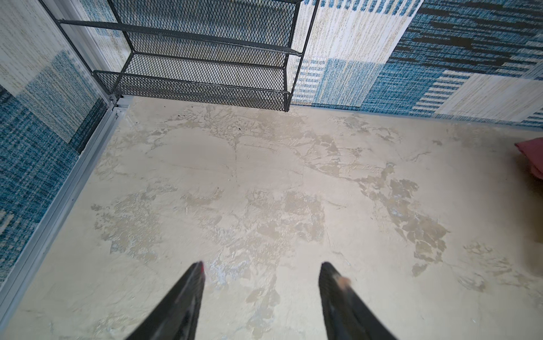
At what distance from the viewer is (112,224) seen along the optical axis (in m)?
0.308

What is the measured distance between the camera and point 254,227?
1.062 ft

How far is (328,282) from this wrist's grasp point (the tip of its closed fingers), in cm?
3.2

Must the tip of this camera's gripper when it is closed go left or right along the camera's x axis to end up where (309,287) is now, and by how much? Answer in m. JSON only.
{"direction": "right", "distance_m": 0.073}

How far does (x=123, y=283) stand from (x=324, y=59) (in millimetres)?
524

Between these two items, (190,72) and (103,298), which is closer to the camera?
(103,298)

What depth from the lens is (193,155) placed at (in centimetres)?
38.6

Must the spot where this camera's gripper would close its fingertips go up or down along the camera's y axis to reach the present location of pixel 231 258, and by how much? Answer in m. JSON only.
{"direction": "down", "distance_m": 0.086}

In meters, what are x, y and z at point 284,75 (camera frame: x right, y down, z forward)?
(0.049, -0.175, 0.401)

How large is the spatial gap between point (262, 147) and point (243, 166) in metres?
0.061

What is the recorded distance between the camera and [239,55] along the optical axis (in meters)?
0.400

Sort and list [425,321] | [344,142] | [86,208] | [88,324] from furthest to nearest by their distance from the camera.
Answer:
[344,142] → [86,208] → [425,321] → [88,324]

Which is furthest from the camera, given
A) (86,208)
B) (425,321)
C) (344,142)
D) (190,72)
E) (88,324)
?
(344,142)

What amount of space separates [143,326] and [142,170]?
355 mm

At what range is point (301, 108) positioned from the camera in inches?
18.94

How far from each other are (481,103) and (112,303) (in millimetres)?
876

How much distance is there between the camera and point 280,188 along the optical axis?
0.365m

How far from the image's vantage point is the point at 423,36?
379 mm

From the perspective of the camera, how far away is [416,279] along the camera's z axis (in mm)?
304

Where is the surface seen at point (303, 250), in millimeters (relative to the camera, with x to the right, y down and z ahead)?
(68, 132, 311)

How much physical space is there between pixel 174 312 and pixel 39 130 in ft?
1.510

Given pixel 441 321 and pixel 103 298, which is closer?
pixel 103 298

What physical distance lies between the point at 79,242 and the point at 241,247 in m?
0.247

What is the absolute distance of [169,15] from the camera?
34.6 centimetres

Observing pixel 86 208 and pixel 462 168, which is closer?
pixel 86 208

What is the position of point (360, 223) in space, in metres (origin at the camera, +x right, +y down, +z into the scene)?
(0.179, 0.099, 0.343)

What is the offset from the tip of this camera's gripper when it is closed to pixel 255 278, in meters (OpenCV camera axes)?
(-0.008, 0.110, 0.192)
